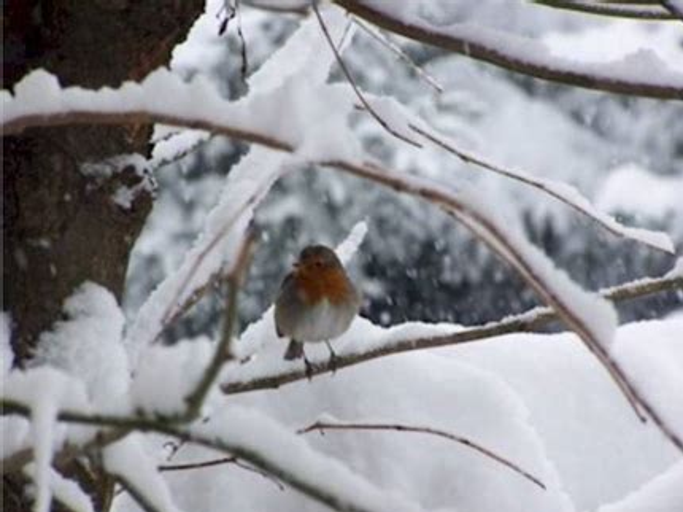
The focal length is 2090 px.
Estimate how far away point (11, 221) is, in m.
1.97
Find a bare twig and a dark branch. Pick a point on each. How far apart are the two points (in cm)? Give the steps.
Bare twig: pixel (539, 186), depth ≈ 199.5 cm
Dark branch: pixel (426, 431), depth ≈ 196.1 cm
Gap in the image plane ≈ 25.5 cm
Depth gap = 199.5 - 196.1 = 3.4 cm
Straight-line distance = sqrt(gap in the image plane^2 + depth gap^2) = sqrt(25.5^2 + 3.4^2) = 25.7 cm
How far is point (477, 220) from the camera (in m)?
1.47
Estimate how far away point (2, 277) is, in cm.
197.6
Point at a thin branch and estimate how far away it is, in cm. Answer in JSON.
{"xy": [475, 334], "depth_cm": 198.8}
